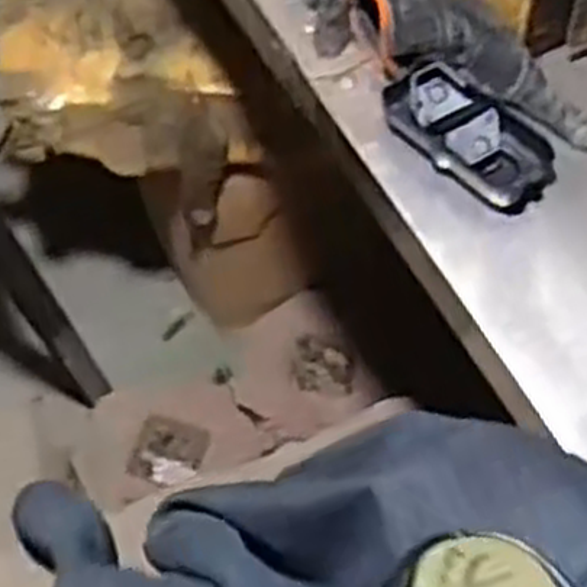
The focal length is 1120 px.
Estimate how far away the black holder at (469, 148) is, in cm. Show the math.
Endpoints: (387, 84), (543, 193)
Actual size ≈ 12.1 cm
Size in pixels = √((543 − 387)² + (193 − 84)²) = 190 px
Distance from the camera = focal length × actual size ÷ size in pixels = 1120 × 12.1 ÷ 190 = 71.3 cm
